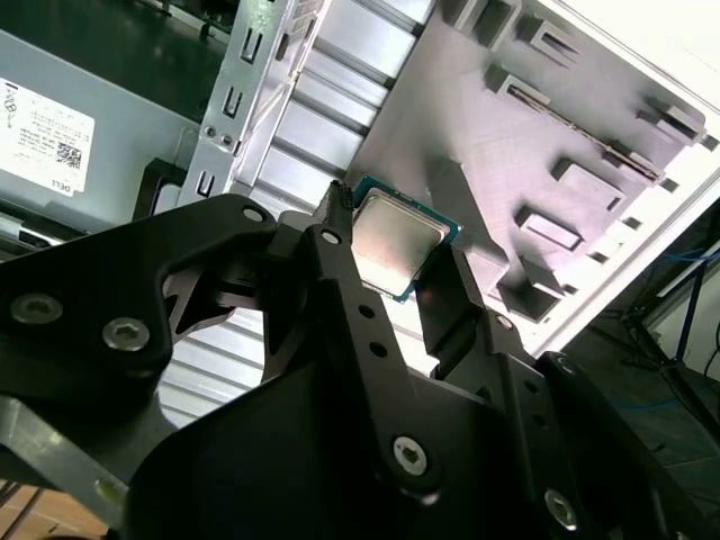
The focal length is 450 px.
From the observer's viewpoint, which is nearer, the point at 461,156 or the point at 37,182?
the point at 37,182

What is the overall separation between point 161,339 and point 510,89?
294 millimetres

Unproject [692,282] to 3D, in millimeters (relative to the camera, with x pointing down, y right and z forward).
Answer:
(46, 945, 1247)

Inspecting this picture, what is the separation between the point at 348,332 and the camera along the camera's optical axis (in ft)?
0.269

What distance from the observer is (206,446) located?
0.060 m

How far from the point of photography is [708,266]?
1.252 meters

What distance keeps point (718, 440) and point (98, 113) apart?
4.569 feet

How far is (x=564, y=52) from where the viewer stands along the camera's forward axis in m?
0.295

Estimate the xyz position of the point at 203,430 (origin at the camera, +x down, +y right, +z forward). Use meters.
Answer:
(0.023, -0.022, 0.062)

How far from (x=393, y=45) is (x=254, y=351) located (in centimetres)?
32.6

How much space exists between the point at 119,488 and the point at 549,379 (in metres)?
0.099

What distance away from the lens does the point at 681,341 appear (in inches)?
45.34

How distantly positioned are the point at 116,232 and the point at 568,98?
0.330 m

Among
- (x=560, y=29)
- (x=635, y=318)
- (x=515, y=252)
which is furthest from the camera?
(x=635, y=318)

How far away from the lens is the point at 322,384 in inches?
3.09

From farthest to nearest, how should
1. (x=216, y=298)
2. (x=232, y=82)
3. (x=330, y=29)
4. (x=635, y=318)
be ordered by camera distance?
1. (x=635, y=318)
2. (x=330, y=29)
3. (x=232, y=82)
4. (x=216, y=298)

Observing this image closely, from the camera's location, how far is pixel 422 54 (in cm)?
31.0

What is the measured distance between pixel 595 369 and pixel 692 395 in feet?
1.695

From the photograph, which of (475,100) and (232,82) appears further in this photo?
(475,100)

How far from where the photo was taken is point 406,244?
0.152 meters

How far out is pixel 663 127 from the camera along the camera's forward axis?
0.308 metres

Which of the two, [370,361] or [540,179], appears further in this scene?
[540,179]

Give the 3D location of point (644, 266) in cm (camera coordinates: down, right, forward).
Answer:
(0.0, 26.2, 40.5)
